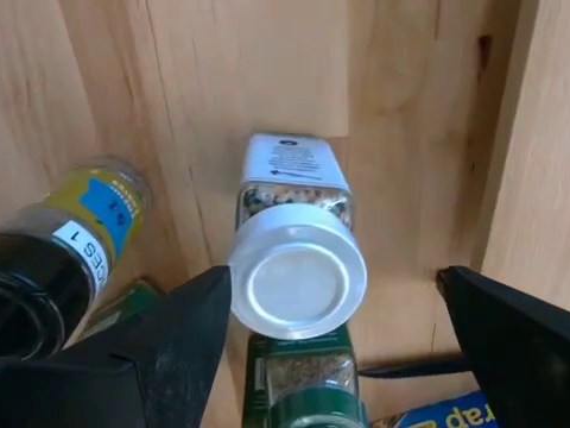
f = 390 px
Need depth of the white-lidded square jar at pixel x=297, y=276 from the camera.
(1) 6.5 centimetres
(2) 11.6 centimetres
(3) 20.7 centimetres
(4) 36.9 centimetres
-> 2
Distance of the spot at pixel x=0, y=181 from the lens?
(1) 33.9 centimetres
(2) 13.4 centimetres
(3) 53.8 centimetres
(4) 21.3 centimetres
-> 4
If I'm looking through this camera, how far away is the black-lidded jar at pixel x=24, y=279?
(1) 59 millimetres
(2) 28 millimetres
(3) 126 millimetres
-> 3
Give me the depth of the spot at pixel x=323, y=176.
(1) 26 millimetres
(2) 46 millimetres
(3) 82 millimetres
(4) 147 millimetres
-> 4
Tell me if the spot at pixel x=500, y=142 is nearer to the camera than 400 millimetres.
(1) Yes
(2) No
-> 1
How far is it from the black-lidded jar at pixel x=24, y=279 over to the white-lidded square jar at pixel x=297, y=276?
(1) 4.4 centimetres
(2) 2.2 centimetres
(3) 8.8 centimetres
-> 3
